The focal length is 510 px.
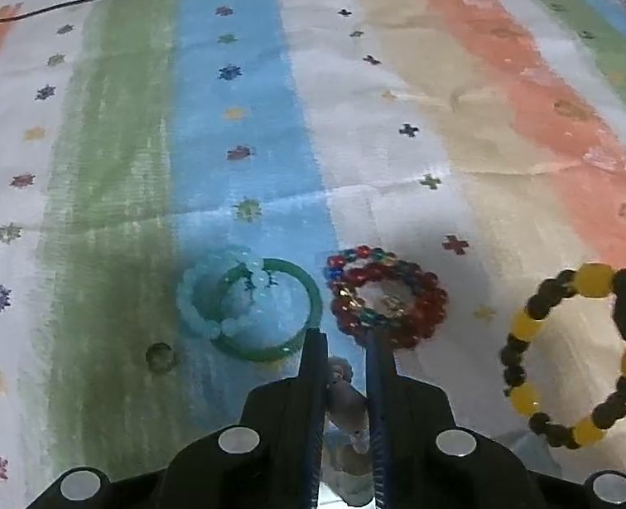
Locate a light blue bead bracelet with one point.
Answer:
[248,308]

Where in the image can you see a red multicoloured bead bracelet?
(385, 297)

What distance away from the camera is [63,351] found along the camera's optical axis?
294 millimetres

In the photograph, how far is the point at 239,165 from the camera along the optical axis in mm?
396

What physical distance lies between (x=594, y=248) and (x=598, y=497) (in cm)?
35.8

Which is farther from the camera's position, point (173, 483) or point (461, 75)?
point (461, 75)

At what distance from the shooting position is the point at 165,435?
0.271 m

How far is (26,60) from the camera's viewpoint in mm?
465

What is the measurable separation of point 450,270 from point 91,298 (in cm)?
24.7

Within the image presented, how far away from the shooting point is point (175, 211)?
36.8 centimetres

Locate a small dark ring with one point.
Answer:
(159, 355)

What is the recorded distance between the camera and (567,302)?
1.098ft

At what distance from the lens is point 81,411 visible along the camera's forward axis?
27.2cm

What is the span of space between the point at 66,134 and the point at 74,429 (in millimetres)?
263

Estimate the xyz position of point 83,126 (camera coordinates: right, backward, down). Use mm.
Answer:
(-207, -412, -111)

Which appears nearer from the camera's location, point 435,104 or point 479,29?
point 435,104

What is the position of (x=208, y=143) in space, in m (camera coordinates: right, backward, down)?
(-0.087, -0.408, -0.090)

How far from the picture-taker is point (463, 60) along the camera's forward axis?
50.2cm

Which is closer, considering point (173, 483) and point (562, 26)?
point (173, 483)

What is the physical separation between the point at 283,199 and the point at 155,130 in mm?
136
